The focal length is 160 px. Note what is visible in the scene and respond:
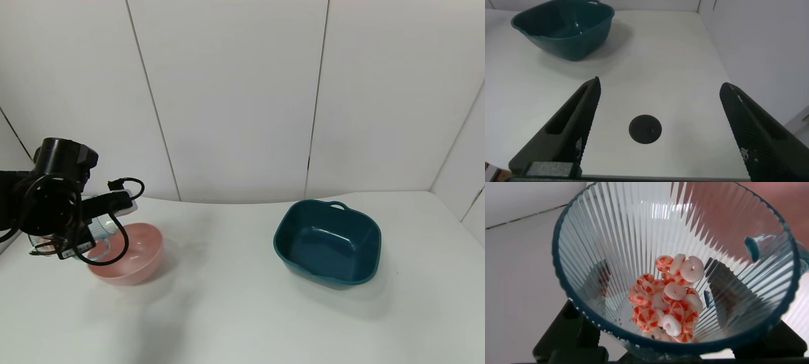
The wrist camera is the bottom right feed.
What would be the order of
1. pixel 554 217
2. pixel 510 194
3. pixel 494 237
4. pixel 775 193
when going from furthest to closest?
pixel 554 217 → pixel 494 237 → pixel 510 194 → pixel 775 193

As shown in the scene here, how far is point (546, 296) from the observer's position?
1.157ft

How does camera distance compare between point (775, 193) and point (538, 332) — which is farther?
point (538, 332)

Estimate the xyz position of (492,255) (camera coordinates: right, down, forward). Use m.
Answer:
(-0.320, -0.037, 0.343)

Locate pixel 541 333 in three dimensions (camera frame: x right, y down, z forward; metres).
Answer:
(-0.206, 0.123, 0.327)

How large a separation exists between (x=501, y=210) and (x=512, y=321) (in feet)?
0.762

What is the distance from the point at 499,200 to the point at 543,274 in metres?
0.166

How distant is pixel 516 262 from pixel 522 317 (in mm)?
122

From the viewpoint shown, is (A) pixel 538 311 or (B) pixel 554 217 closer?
(A) pixel 538 311

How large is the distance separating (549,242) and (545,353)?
40.1 cm

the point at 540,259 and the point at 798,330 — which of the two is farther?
the point at 540,259

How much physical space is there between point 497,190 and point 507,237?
0.344 feet

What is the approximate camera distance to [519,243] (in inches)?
14.57

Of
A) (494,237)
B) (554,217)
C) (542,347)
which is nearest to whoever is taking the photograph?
(542,347)

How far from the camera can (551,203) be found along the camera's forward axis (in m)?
0.409

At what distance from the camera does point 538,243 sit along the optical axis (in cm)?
38.5

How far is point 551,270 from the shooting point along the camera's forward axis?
0.374 metres

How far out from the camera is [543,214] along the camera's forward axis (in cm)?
41.5

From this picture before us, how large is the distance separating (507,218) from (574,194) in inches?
6.48

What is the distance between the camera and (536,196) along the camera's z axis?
364 millimetres

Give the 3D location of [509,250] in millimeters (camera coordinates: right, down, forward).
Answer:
(-297, -50, 358)

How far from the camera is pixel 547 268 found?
0.373m

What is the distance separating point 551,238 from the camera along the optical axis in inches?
15.84
